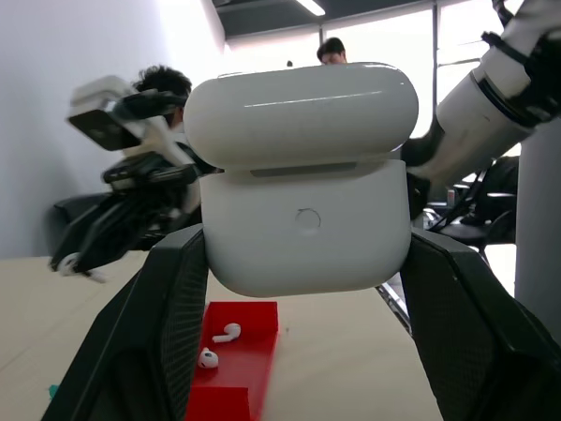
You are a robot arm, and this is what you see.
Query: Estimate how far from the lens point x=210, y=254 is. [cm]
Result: 9.0 cm
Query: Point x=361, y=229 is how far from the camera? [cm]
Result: 8.6 cm
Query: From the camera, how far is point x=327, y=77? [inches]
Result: 3.0 in
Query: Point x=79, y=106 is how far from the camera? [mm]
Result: 248 mm
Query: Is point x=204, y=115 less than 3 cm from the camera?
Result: nope
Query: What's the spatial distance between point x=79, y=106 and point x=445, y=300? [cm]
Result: 25.8 cm
